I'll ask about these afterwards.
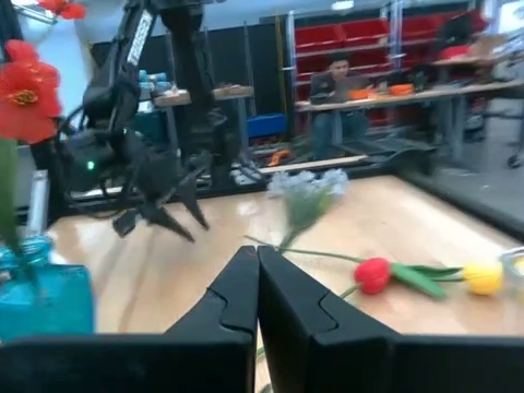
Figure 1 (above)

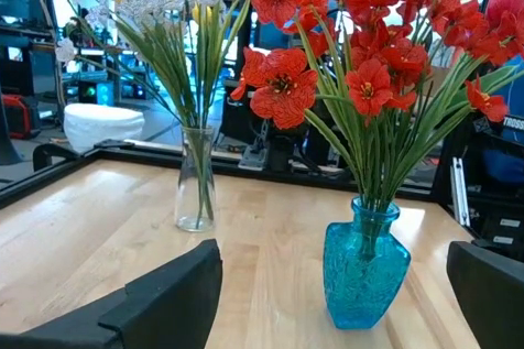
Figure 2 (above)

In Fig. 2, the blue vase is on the right.
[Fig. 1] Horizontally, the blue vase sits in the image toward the left.
